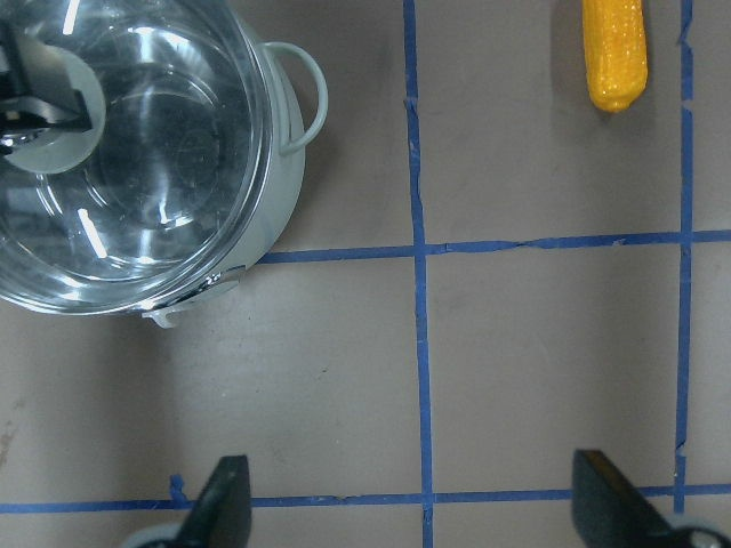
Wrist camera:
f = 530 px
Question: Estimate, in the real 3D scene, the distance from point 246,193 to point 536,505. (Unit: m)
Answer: That's roughly 0.394 metres.

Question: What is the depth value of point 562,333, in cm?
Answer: It's roughly 48.3 centimetres from the lens.

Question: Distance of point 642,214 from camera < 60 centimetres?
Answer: yes

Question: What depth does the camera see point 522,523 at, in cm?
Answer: The camera is 50.4 centimetres from point 522,523.

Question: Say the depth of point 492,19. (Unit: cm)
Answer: Around 45.6 centimetres.

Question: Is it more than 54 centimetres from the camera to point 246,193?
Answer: no

